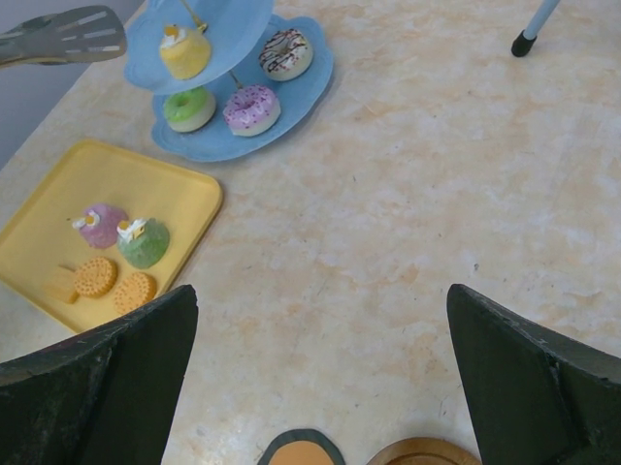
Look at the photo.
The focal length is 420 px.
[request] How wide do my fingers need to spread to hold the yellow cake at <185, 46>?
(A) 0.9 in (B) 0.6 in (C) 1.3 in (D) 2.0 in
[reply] (D)
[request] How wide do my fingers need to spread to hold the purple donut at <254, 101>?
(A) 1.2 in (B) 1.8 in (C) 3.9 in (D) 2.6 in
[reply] (D)
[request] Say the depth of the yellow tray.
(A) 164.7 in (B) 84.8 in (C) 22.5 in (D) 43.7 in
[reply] (C)
